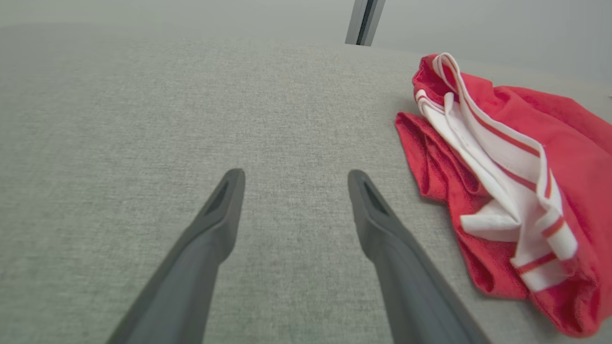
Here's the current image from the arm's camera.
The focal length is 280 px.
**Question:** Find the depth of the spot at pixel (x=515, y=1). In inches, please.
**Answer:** It's about 24.1 inches away.

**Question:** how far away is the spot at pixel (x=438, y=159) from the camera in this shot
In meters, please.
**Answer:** It's about 0.182 meters away.

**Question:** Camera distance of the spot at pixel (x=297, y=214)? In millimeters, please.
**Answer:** 151 millimeters from the camera.

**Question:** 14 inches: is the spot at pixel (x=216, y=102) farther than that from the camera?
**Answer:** No

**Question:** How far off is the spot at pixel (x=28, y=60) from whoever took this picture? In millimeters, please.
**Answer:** Estimated at 234 millimeters.

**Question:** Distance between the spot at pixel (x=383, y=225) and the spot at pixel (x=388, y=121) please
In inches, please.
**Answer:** Approximately 6.3 inches.

